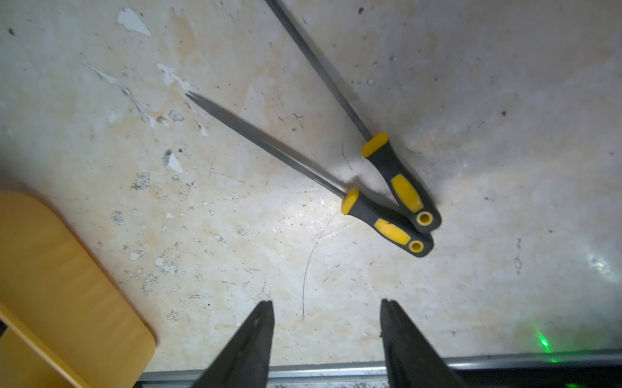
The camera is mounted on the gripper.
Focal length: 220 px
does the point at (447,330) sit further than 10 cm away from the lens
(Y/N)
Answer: Y
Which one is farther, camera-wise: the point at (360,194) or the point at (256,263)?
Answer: point at (256,263)
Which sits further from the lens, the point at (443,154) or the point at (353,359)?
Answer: point at (353,359)
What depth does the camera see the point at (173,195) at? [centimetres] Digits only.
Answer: 17.0
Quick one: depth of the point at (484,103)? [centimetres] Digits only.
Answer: 10.8
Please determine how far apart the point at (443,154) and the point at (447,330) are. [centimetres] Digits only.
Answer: 13.7
